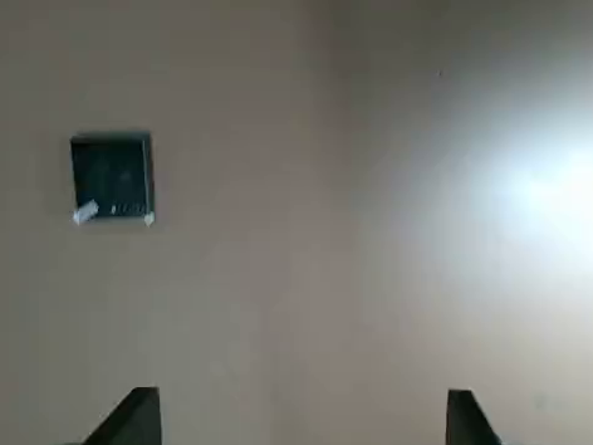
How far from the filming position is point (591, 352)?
1.781 feet

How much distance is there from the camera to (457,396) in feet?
0.421

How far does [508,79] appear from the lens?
0.516m

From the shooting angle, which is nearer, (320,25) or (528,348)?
(320,25)

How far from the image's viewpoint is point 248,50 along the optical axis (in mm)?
510

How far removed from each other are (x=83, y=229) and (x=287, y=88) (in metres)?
0.258

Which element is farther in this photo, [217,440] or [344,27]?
[217,440]

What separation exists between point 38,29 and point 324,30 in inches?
11.21

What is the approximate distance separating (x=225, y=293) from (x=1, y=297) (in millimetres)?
232

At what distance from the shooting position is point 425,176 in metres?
0.523

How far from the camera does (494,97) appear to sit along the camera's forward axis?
0.517 m

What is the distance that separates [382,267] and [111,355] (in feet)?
1.013

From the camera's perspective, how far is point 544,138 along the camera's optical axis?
0.522 m

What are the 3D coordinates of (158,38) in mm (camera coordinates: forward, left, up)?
(508, 138, 186)

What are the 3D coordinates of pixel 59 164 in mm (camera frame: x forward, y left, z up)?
(518, 241, 59)

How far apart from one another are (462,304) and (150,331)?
0.346 m

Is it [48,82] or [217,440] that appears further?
[217,440]

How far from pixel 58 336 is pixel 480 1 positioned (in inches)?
22.54

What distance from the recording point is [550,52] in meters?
0.514

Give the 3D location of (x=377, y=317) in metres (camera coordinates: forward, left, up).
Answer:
(0.536, -0.091, -0.106)

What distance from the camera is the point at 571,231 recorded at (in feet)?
1.741
